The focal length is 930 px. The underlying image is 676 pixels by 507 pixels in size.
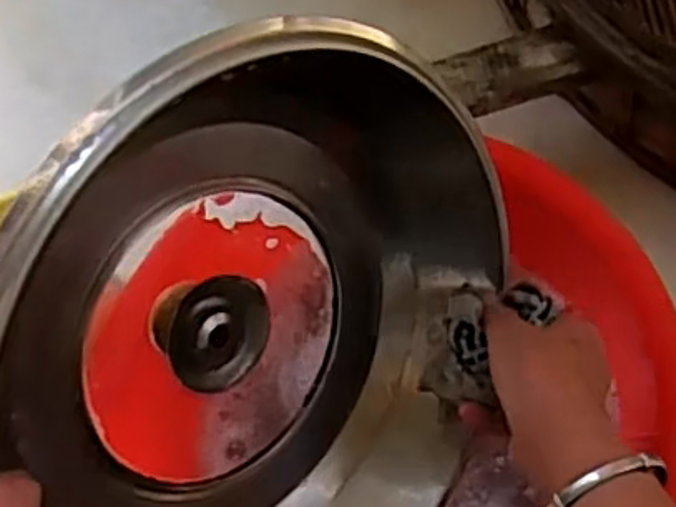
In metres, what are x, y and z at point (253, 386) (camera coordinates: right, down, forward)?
(-0.060, 0.103, 0.730)

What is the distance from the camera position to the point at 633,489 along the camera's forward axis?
1.223 ft

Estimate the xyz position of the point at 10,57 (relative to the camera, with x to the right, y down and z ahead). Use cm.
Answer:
(-29.0, -17.8, 91.5)

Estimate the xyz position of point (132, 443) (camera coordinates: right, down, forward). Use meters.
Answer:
(-0.138, 0.133, 0.672)

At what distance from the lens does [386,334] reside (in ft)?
1.893

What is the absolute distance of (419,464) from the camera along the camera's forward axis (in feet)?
1.850

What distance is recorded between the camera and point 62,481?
0.449 meters

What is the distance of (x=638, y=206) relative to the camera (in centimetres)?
76.1

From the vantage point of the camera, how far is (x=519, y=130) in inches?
32.06

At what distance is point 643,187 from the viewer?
0.760 meters

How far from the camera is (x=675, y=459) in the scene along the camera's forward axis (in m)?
0.573

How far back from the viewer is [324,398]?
559 millimetres
